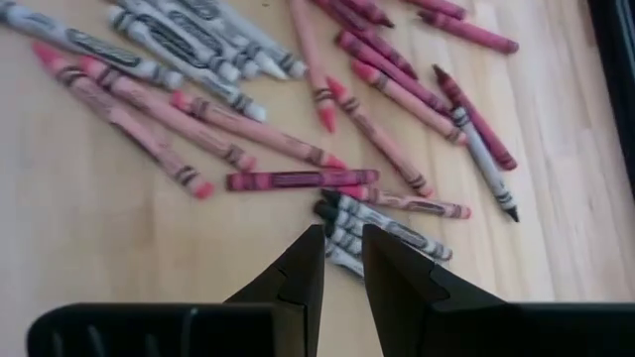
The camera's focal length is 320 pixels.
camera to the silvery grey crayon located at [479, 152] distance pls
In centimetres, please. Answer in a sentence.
The estimated depth of the silvery grey crayon located at [479, 152] from the camera is 21 centimeters.
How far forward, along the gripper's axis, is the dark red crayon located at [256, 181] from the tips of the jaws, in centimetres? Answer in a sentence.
Looking down the gripper's axis, the fingertips are behind the dark red crayon located at [256, 181] by 5 centimeters.
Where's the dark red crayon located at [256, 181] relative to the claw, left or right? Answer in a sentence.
From the hand's current position, the dark red crayon located at [256, 181] is to the left.
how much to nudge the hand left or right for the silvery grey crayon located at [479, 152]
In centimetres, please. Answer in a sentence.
Measured sideways from the fingers, the position of the silvery grey crayon located at [479, 152] is 10 centimeters to the right.
